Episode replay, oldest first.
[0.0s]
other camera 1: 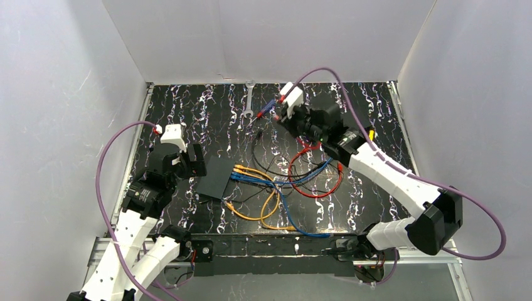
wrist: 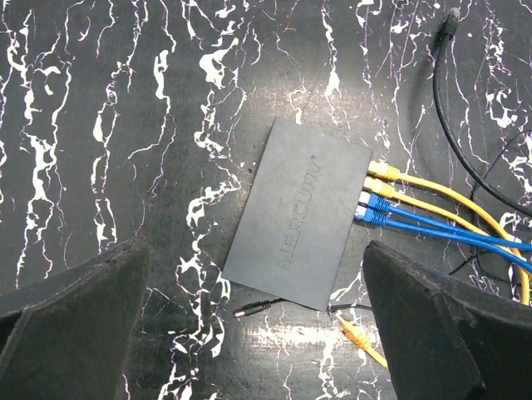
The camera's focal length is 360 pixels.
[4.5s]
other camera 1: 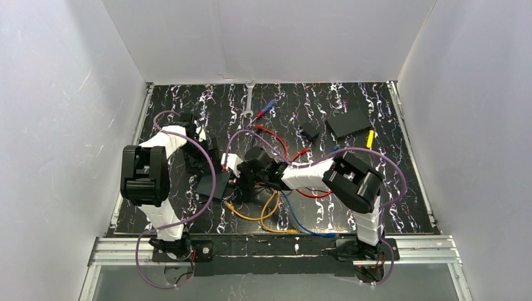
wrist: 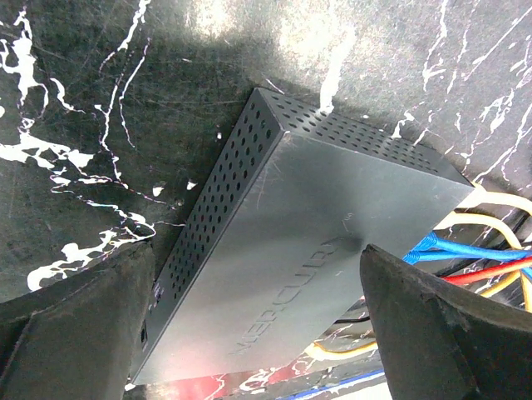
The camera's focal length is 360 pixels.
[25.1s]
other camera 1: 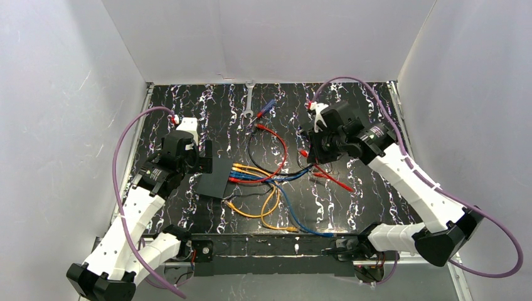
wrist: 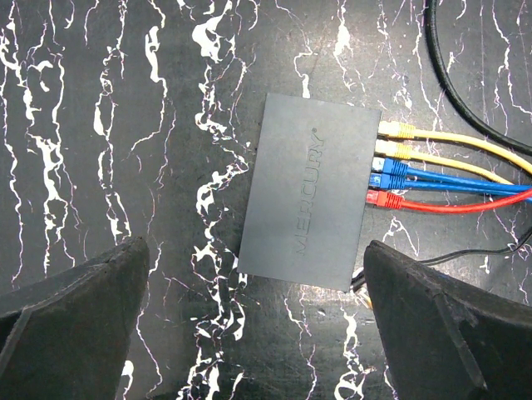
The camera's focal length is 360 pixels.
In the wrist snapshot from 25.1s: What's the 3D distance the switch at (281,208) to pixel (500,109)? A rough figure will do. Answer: about 0.22 m
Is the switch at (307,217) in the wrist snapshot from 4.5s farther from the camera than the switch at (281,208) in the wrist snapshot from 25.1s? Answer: no
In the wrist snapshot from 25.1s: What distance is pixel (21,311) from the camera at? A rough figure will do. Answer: about 0.07 m
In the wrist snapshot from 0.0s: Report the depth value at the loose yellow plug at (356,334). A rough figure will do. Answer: about 0.33 m
